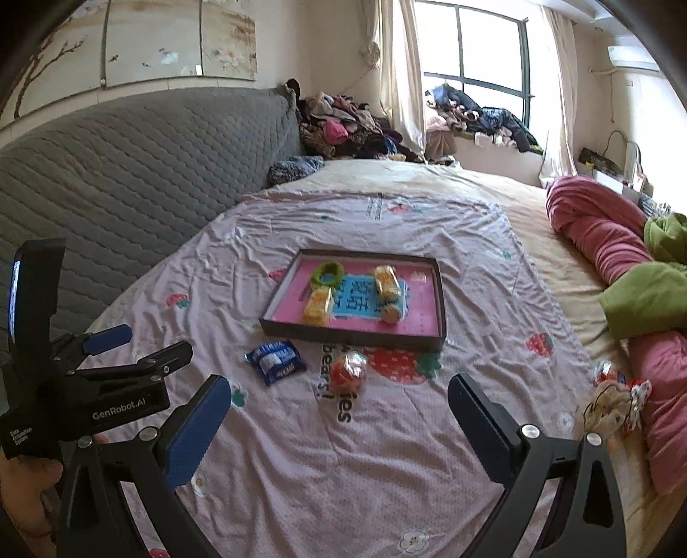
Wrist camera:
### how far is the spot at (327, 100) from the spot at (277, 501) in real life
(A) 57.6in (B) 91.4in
(B) 91.4in

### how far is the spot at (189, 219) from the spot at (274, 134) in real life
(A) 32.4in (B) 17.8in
(A) 32.4in

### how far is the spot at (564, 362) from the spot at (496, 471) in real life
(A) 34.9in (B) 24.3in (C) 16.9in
(C) 16.9in

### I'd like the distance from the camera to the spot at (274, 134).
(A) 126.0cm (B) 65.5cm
(A) 126.0cm

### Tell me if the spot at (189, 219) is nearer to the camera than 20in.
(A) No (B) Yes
(A) No

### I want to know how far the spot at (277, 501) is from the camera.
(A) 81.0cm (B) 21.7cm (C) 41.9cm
(B) 21.7cm

